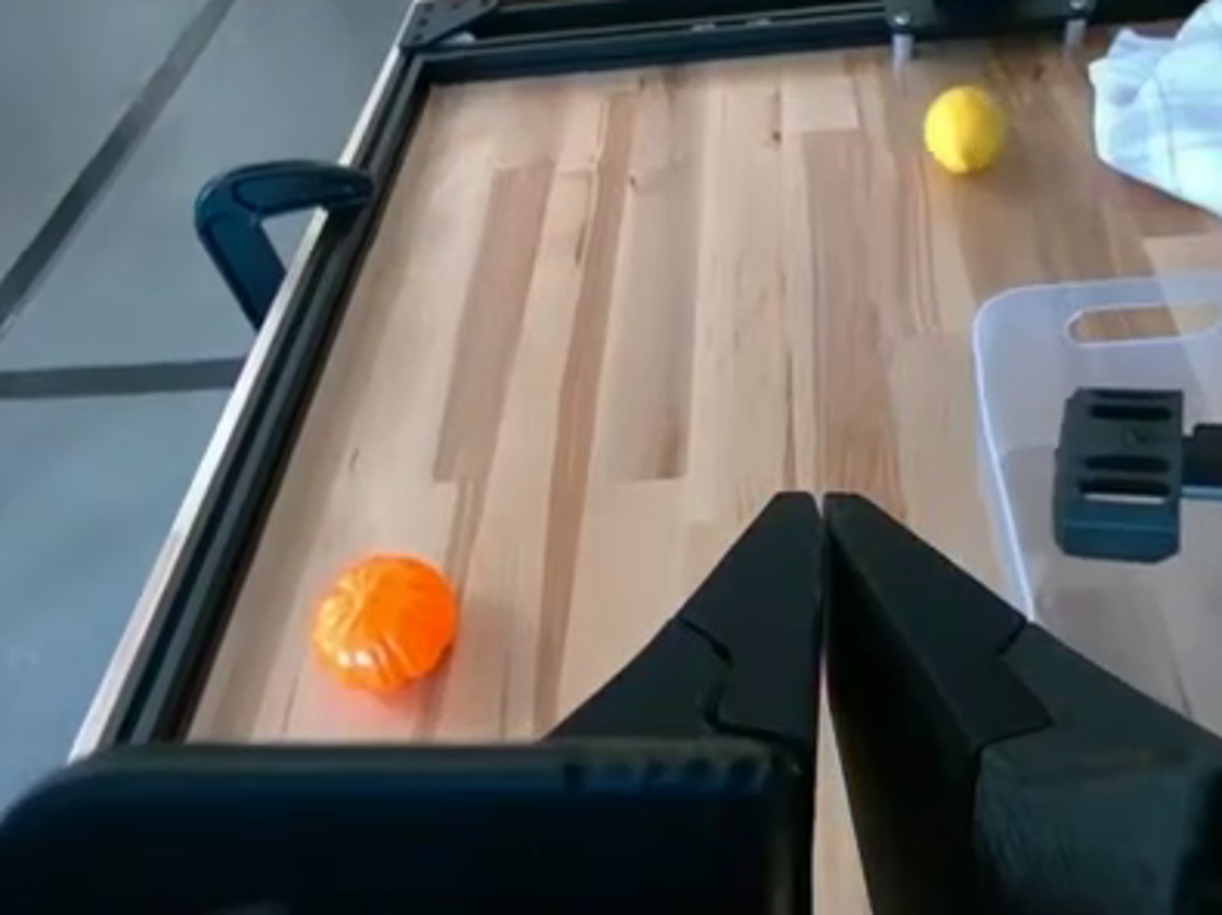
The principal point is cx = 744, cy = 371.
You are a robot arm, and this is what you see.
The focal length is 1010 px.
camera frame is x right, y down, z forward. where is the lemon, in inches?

(4.6, -5.4, 20.9)

